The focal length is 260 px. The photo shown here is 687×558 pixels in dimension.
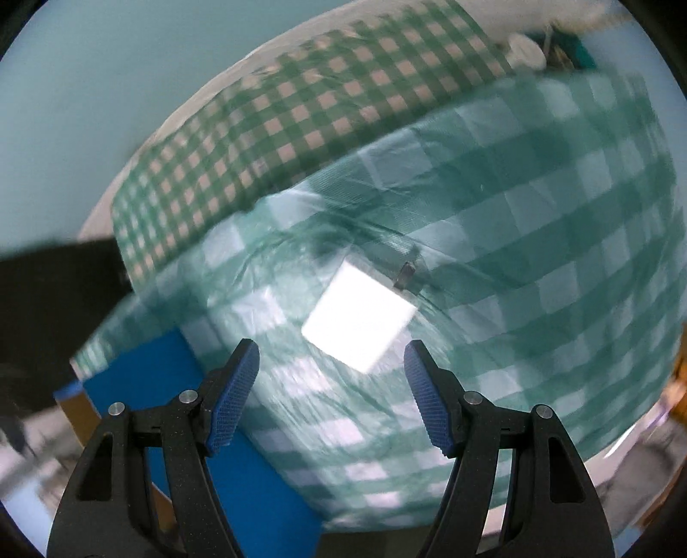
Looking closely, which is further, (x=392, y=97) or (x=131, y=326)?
(x=392, y=97)

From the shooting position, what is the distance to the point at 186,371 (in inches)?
7.63

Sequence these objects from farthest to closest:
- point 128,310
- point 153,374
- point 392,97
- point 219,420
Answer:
point 392,97
point 128,310
point 153,374
point 219,420

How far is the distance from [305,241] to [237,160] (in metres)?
0.44

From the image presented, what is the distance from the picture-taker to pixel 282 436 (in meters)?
0.21

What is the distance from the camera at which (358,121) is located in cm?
44.3

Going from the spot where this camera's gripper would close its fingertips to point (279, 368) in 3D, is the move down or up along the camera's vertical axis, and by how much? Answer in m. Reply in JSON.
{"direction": "down", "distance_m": 0.032}

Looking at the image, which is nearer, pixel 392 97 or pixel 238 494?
pixel 238 494

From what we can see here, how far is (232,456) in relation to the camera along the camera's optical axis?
188 millimetres

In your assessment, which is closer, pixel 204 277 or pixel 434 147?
pixel 434 147

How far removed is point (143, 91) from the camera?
0.33 m

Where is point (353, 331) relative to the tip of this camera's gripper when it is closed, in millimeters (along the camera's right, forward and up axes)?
(10, 11, 8)

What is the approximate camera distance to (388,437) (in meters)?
0.18

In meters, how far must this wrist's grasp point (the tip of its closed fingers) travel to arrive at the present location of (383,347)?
0.03

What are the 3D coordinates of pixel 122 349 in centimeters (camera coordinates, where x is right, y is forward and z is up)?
(-26.0, 24.1, -8.9)

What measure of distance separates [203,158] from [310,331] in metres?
0.57

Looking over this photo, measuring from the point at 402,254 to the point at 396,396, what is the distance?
0.332 feet

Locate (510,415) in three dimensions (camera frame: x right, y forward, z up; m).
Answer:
(0.059, 0.064, -0.046)

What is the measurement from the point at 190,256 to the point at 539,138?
260 millimetres

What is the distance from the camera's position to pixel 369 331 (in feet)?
0.45

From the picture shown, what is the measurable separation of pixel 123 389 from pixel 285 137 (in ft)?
1.61

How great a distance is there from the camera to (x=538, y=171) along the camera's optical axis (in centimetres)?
11.7

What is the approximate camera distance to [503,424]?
6.1 cm

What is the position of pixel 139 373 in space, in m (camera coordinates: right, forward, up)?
(-0.144, 0.149, -0.072)

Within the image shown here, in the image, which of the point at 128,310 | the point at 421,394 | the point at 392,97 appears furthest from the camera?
the point at 392,97

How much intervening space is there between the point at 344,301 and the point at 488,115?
0.14m

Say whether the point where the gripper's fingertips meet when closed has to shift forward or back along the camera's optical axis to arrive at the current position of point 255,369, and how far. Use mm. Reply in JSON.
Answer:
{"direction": "back", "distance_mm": 23}
